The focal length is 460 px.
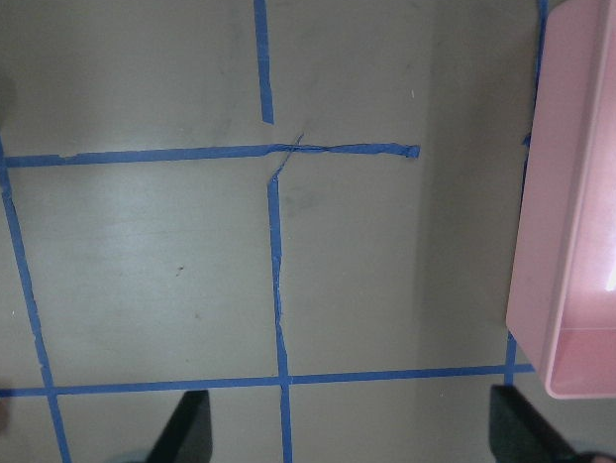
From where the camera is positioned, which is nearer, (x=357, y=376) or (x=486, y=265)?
(x=486, y=265)

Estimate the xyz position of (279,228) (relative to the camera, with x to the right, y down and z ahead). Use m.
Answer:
(-0.027, -0.003, 0.435)

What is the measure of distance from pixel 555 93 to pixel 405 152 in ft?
0.419

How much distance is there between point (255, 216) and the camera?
432 mm

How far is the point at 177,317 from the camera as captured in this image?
18.07 inches

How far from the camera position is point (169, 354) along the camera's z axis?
0.470 m

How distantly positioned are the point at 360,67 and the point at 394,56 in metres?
0.030

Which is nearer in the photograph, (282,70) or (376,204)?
(282,70)

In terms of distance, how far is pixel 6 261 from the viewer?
441mm

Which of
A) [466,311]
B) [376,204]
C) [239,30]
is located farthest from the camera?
[466,311]

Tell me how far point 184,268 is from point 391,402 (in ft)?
0.847

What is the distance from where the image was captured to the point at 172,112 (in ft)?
1.328

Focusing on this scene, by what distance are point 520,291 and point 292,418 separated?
0.877 ft

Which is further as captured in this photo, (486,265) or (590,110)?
(486,265)

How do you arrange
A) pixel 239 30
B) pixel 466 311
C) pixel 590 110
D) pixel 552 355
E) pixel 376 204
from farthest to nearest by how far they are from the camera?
pixel 466 311 → pixel 376 204 → pixel 239 30 → pixel 552 355 → pixel 590 110

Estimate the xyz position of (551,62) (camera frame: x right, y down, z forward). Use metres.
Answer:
(0.202, -0.140, 0.379)

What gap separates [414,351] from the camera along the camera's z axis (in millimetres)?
473

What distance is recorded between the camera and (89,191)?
42.3 cm

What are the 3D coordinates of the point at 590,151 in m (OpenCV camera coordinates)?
(0.199, -0.056, 0.321)

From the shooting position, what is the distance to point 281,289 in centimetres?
45.2

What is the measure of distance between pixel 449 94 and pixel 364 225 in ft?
0.453

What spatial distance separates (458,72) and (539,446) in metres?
0.352

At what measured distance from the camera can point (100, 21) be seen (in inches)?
15.11
